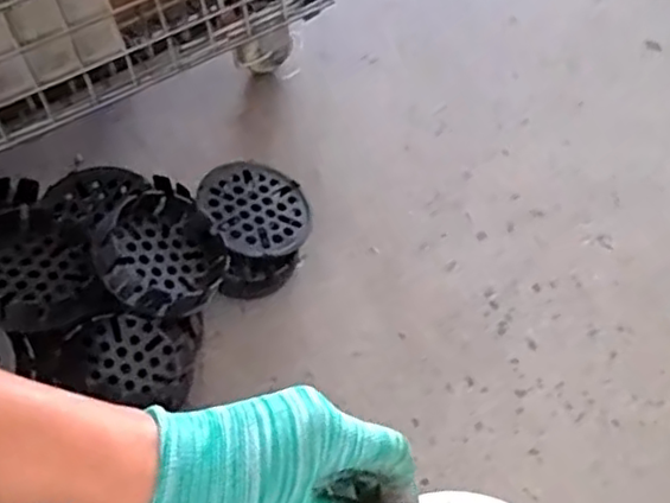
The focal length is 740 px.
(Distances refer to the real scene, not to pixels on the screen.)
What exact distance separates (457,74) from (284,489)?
2.641 ft

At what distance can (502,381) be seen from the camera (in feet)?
2.618

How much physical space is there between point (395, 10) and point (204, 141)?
345 mm

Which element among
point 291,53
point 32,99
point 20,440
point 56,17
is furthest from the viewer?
point 291,53

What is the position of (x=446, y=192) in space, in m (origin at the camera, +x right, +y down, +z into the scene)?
(0.141, -0.074, 0.930)

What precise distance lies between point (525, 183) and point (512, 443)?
1.150 ft

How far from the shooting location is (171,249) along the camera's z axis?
0.793 m

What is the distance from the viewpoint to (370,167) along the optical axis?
3.266 ft

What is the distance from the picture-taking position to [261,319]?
849 mm

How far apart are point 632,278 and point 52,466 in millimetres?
720

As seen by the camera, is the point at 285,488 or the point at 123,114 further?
the point at 123,114

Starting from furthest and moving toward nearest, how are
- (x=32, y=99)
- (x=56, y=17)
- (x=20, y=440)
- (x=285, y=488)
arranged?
(x=32, y=99) → (x=56, y=17) → (x=285, y=488) → (x=20, y=440)

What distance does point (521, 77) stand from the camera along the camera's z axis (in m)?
1.036

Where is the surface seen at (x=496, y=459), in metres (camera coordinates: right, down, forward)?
(0.165, 0.213, 0.751)

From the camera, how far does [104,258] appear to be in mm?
739

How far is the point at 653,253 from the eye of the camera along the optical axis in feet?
2.879

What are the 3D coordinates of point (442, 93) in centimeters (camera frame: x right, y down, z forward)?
(15.0, -22.0, 102.2)

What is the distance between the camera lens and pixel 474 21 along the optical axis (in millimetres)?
1083

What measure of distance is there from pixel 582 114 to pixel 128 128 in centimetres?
61.5

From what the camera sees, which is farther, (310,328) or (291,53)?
(291,53)

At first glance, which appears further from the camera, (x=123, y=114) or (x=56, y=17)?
(x=123, y=114)

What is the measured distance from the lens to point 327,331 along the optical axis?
0.831 meters

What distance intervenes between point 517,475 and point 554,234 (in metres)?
0.310
